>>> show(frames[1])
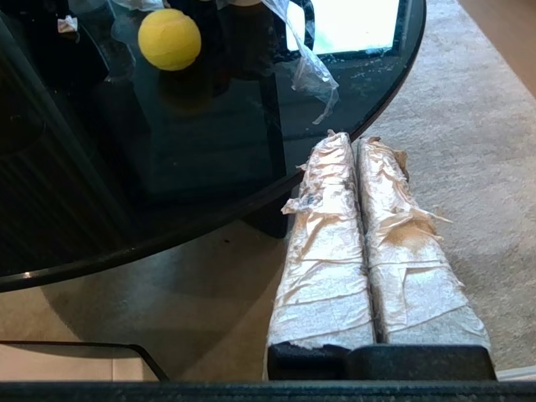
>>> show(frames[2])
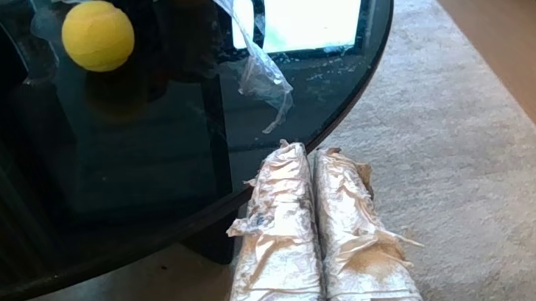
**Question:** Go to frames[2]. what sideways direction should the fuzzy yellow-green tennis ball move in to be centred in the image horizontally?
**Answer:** right

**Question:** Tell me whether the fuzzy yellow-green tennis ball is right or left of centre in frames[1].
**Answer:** left

